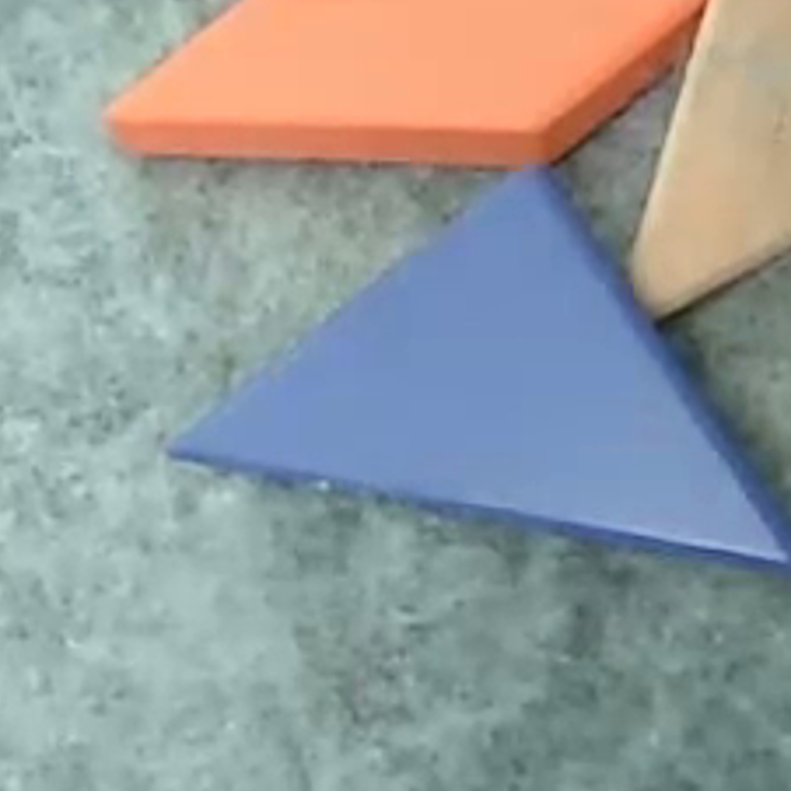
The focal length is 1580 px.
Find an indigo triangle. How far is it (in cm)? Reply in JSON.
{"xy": [512, 393], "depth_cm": 15.4}
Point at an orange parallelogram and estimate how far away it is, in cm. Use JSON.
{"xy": [407, 36], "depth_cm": 16.9}
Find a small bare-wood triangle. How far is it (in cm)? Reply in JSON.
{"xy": [761, 113], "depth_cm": 15.8}
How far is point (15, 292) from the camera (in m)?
0.179
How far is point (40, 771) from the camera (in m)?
0.165
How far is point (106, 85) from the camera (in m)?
0.183
